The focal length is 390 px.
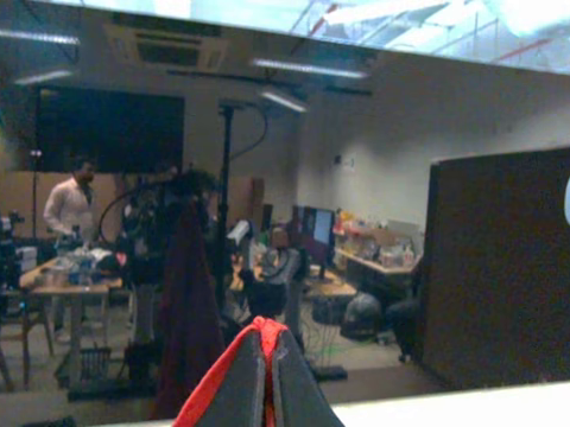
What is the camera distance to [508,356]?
0.542m

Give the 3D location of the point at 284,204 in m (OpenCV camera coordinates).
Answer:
(-0.001, -0.011, 0.463)

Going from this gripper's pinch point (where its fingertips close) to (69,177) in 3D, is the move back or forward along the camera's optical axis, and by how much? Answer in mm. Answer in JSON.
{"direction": "forward", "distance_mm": 310}

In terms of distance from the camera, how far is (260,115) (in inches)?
17.71

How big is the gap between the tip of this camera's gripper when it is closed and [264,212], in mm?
366

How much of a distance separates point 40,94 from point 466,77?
49.8 cm

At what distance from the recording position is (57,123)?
1.318 feet

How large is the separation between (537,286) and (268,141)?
0.424m

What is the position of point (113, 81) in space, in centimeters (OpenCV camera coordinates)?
(-18.7, -14.4, 41.2)

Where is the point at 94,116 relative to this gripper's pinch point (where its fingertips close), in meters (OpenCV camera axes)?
(-0.203, -0.139, 0.314)

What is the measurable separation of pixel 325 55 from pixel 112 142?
0.261 metres

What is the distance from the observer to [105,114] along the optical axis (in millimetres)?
412

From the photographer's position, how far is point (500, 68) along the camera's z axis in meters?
0.498

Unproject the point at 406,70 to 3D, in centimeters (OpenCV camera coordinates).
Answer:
(14.8, -17.5, 47.4)

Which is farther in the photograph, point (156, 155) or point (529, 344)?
point (529, 344)

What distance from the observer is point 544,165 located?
0.535 meters

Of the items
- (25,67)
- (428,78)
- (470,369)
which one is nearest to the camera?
(25,67)

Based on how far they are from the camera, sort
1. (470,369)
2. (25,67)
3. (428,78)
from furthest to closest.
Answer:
(470,369) > (428,78) > (25,67)

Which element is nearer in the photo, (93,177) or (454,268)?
(93,177)

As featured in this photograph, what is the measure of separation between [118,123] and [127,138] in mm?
18

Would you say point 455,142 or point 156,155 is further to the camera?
point 455,142

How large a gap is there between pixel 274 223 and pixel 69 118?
0.254 m

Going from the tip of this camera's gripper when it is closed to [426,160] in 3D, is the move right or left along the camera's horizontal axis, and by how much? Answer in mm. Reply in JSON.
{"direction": "right", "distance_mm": 187}

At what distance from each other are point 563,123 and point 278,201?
0.408 m

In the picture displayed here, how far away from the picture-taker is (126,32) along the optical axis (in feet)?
1.328

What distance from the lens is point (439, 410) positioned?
48.2 cm

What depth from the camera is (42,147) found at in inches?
15.71
